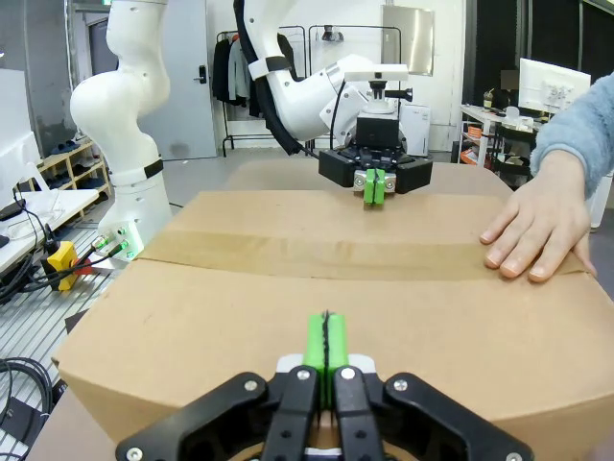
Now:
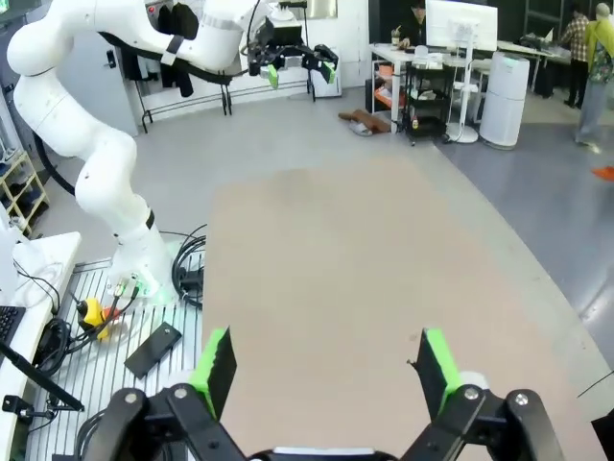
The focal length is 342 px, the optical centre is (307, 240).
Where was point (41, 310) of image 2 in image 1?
[20, 244]
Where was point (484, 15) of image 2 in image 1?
[577, 81]
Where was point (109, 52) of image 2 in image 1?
[202, 67]
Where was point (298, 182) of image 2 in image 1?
hidden
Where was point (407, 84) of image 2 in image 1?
[494, 148]
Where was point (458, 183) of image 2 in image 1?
hidden
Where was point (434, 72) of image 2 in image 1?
[523, 136]
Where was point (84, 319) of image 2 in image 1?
[48, 258]
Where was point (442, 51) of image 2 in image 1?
[533, 116]
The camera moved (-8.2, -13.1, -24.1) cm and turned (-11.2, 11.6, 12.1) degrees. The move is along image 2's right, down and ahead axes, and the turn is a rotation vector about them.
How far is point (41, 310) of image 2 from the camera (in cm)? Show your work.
In image 1: (20, 244)
Lens distortion: too large to triangulate
Depth by eye ≈ 72.5 cm
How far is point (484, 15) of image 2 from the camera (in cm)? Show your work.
In image 1: (577, 81)
Lens distortion: too large to triangulate
Depth by eye ≈ 218.2 cm
